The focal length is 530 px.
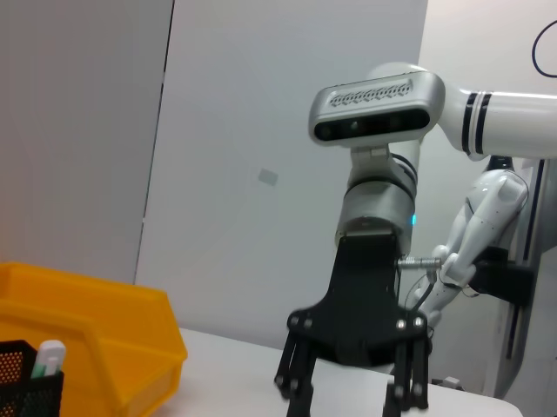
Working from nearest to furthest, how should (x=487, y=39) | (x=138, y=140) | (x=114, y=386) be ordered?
1. (x=114, y=386)
2. (x=138, y=140)
3. (x=487, y=39)

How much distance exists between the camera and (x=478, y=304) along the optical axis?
7.914 feet

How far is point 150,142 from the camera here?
862 millimetres

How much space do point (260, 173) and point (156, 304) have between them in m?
0.349

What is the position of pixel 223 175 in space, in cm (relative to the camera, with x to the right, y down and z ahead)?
(-7.9, -5.6, 84.6)

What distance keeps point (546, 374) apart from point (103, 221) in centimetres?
166.0

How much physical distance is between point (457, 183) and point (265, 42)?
1826 millimetres

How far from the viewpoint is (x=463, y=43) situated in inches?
93.14

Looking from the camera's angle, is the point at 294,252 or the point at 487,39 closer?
the point at 294,252

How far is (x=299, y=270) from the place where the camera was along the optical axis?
831 mm

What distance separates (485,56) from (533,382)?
1380 mm

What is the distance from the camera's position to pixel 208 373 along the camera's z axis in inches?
26.38

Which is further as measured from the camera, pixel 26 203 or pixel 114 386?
pixel 26 203

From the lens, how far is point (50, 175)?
0.629 m

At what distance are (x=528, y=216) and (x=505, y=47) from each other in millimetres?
886

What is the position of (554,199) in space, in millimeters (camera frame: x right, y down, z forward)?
(956, -38, 1816)

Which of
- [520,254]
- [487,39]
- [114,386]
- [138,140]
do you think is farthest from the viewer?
[487,39]

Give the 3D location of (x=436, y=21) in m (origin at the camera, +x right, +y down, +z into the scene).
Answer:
(0.725, -0.843, 2.375)

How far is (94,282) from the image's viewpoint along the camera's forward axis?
0.556 m

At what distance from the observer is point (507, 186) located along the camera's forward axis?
176.2 cm

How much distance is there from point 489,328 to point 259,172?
6.369 ft

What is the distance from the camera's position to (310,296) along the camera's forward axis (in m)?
0.829

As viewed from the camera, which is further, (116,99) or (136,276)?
(136,276)
